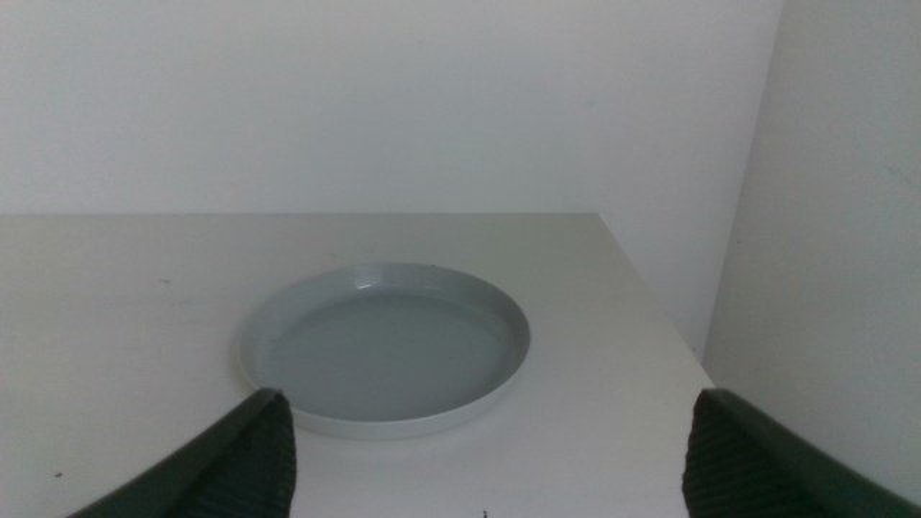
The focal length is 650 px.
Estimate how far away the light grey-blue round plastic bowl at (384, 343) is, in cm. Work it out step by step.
Physical span ≈ 18.2 cm
Opposite edges: (239, 351), (525, 351)
Span in pixels = 525 − 239 = 286 px
Depth = focal length × physical span / span in pixels = 650 × 18.2 / 286 = 41.4 cm
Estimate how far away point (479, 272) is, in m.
0.538
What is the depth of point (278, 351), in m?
0.429
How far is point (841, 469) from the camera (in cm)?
8.7
